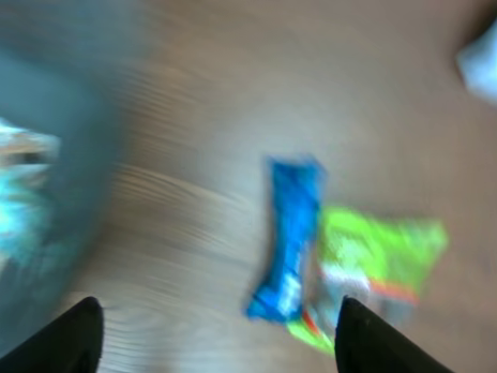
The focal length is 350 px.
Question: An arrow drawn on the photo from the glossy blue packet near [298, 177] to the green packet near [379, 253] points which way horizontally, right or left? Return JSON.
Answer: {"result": "right"}

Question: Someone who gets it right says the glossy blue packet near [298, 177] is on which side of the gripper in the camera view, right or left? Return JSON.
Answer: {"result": "right"}

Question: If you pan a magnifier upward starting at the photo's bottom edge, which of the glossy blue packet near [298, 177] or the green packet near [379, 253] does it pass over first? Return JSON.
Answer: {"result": "the green packet"}

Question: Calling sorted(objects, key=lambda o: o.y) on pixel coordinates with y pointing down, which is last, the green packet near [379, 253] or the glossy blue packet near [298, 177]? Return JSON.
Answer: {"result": "the green packet"}

